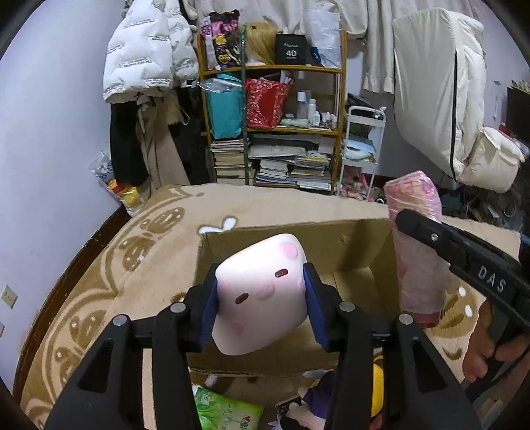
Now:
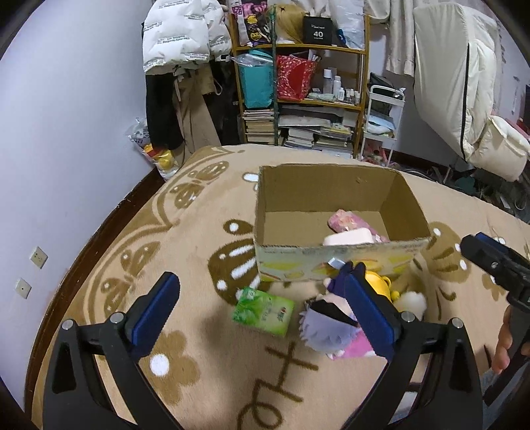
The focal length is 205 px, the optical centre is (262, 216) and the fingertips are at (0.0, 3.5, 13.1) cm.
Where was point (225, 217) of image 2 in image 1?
[173, 289]
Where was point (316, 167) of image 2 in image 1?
[282, 229]
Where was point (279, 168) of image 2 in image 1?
[229, 234]
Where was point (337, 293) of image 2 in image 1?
[316, 412]
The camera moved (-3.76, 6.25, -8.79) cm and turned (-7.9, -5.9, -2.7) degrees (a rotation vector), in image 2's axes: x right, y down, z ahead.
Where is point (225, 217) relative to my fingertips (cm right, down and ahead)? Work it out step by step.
Same point in image 1: (173, 289)
Lens distortion: too large to triangulate
Estimated depth ~ 38.8 cm
Right of the camera = (x - centre x) * depth / focal length = (225 - 262) * 38.8 / 205 = -7.0 cm
Down from the camera = (y - centre y) * depth / focal length = (217 - 216) * 38.8 / 205 = 0.2 cm
Offset = (right, down, depth) - fingertips = (-7.0, 0.2, 38.8) - (0.0, 3.5, 13.1) = (-7.0, -3.3, 25.7) cm
If I closed now, would that point be between the fingertips? no
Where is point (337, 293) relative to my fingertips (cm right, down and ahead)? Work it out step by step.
Same point in image 1: (316, 412)
Lens distortion: too large to triangulate
Estimated depth ~ 21.2 cm
Right of the camera ~ 8.7 cm
Down from the camera ~ 8.9 cm
Offset = (right, down, depth) - fingertips = (8.7, 8.9, 21.2) - (0.0, 3.5, 13.1) = (8.7, 5.4, 8.1) cm
If I closed now, would that point be between the fingertips? no
